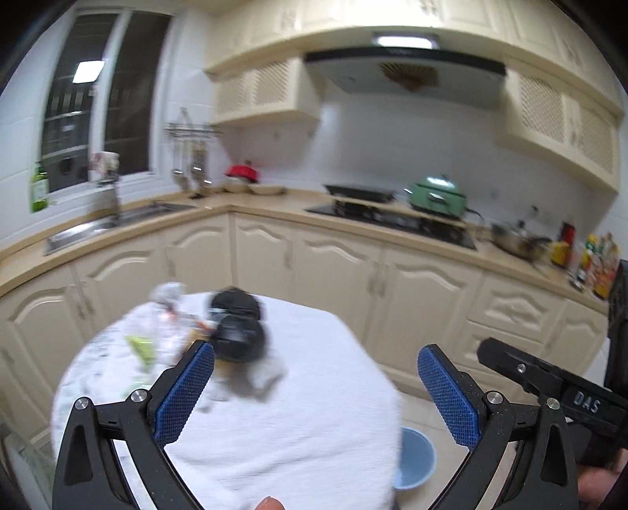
Measured from the camera, pixel column 280, row 388 is 28 centimetres away.
In camera coordinates, pixel column 248, row 83 has a depth of 142 centimetres.
The estimated depth of pixel column 443, row 192 from the camera is 94 centimetres.
The range from the camera to pixel column 111, row 203 is 107 centimetres.
The camera sees pixel column 370, row 91 at a depth of 127 centimetres.
